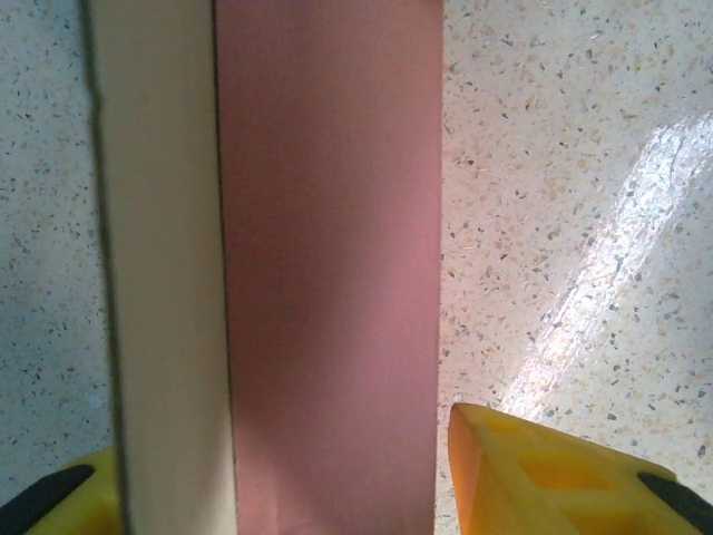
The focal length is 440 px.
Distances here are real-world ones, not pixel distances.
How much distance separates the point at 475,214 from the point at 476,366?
0.06 meters

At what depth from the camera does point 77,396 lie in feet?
0.70

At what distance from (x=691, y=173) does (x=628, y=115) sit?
0.03 metres

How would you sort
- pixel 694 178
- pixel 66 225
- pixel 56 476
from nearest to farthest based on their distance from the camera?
pixel 56 476, pixel 694 178, pixel 66 225

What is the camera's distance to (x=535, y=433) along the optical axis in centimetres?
7.5

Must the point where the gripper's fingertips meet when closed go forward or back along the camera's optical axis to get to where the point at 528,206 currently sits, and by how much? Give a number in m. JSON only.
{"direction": "forward", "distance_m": 0.081}

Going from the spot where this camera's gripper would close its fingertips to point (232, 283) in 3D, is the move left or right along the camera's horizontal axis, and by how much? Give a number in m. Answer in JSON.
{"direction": "left", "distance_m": 0.020}

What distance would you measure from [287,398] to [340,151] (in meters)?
0.04

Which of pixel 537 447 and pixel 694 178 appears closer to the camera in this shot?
pixel 537 447

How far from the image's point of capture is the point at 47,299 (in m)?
0.21

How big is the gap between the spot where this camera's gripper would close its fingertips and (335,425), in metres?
0.02

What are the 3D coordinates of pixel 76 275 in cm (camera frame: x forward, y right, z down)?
(20.4, -13.3, 0.4)

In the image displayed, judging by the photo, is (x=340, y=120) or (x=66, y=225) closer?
(x=340, y=120)

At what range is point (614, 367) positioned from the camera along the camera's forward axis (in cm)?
17.8

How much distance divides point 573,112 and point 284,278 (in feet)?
0.49

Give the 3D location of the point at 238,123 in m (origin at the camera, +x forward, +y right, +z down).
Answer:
(0.063, -0.017, -0.021)

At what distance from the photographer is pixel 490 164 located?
17.4 centimetres

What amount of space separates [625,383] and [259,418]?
16.8cm

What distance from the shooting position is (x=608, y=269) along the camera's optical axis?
0.17m

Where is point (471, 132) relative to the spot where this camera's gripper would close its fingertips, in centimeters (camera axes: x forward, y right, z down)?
(8.0, 4.5, -8.8)

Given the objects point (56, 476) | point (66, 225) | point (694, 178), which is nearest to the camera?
point (56, 476)

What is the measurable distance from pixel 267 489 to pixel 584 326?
0.497ft

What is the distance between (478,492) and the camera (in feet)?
0.24

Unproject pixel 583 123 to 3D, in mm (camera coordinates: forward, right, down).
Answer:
(167, 88, -56)

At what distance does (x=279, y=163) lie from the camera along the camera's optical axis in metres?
0.07

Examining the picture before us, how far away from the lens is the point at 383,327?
0.07 metres
